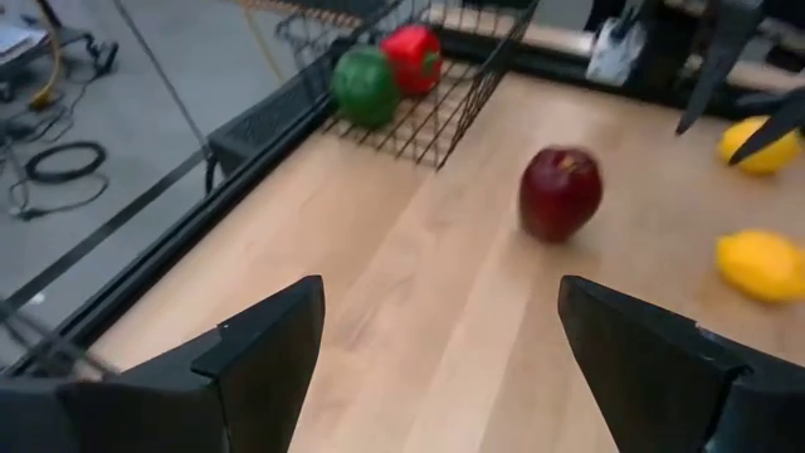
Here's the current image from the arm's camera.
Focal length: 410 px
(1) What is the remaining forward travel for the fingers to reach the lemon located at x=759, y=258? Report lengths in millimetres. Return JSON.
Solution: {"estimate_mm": 202}
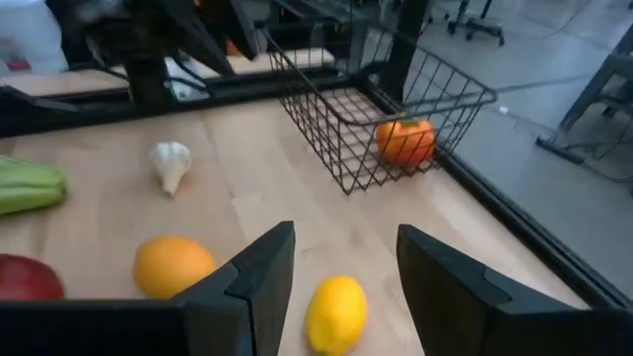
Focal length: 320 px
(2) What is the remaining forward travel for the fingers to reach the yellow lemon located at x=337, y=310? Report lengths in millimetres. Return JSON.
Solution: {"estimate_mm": 106}
